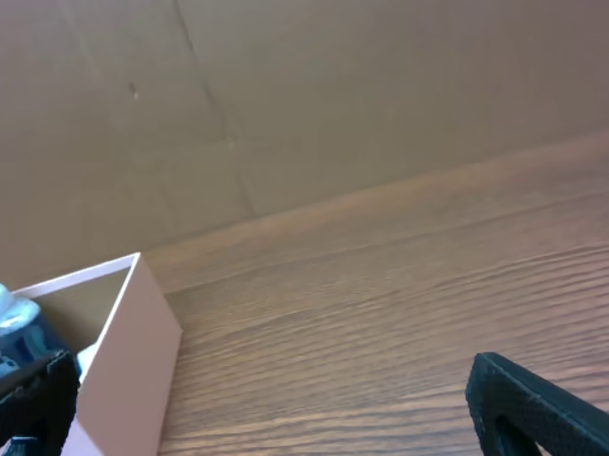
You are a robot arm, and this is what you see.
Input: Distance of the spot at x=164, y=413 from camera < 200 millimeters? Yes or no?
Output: No
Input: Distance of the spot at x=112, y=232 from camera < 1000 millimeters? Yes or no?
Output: Yes
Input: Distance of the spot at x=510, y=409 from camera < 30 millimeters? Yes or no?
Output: No
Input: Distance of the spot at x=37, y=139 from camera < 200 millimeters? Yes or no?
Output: No
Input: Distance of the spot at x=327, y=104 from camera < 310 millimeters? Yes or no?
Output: No
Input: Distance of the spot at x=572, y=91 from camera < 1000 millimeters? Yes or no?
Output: Yes
